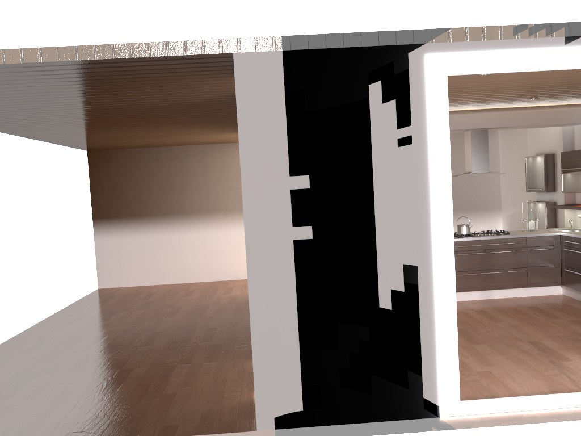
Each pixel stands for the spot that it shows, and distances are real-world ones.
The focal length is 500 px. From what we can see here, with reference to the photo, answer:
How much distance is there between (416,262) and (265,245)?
3.58 feet

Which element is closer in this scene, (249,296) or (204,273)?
(249,296)

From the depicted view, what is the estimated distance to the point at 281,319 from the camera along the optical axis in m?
3.61

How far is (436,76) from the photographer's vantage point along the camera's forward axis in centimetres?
356

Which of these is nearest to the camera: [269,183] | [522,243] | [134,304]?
[269,183]

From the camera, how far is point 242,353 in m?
5.41

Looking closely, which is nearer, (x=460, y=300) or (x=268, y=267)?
(x=268, y=267)

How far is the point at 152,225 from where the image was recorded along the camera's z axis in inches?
389

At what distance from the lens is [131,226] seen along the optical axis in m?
9.87

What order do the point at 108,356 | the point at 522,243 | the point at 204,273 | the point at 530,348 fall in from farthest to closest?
the point at 204,273 > the point at 522,243 > the point at 108,356 > the point at 530,348

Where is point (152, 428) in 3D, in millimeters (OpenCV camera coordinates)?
(-1036, 1583, 3788)

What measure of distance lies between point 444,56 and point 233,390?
3212mm

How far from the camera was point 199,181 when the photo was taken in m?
9.87

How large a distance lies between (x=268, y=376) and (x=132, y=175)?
23.4ft

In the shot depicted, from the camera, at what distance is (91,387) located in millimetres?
4689

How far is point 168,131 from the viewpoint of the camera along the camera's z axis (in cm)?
752

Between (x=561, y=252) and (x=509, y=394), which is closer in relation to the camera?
(x=509, y=394)

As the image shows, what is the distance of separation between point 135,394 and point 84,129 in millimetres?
3862

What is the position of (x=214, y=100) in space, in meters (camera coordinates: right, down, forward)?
(-0.79, -1.22, 5.23)

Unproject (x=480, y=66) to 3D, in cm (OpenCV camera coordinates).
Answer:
(136, -108, 359)

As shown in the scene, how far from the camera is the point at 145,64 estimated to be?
3665 millimetres

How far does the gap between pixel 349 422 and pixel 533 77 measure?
3.75 m

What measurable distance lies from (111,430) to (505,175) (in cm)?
858
